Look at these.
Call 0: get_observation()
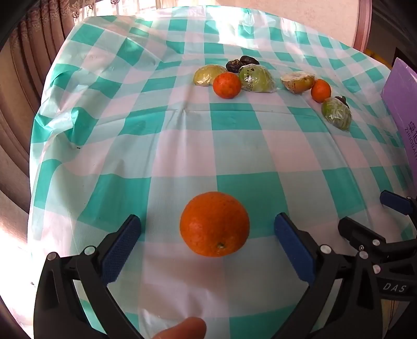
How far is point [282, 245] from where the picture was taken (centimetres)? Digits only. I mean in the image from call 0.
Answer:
9.2
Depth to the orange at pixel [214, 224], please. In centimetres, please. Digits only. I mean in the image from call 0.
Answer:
8.6
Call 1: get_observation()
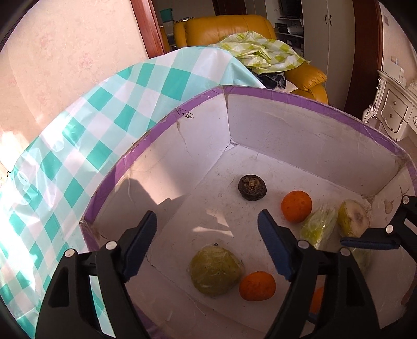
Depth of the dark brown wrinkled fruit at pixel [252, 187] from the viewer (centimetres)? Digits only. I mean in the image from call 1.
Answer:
20.4
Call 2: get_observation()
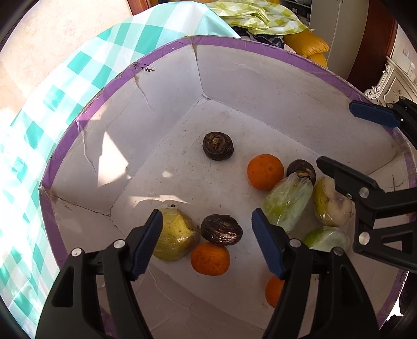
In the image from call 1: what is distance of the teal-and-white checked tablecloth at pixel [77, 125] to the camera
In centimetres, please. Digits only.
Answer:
30.2
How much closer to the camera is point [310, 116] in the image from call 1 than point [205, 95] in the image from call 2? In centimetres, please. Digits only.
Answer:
7.4
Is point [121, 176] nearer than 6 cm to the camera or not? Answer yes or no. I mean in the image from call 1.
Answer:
no
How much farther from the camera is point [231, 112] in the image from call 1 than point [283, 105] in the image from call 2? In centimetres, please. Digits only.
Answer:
6.1
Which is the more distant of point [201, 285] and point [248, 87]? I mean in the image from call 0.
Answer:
point [248, 87]
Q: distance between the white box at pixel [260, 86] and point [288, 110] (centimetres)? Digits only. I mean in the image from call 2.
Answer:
4.5
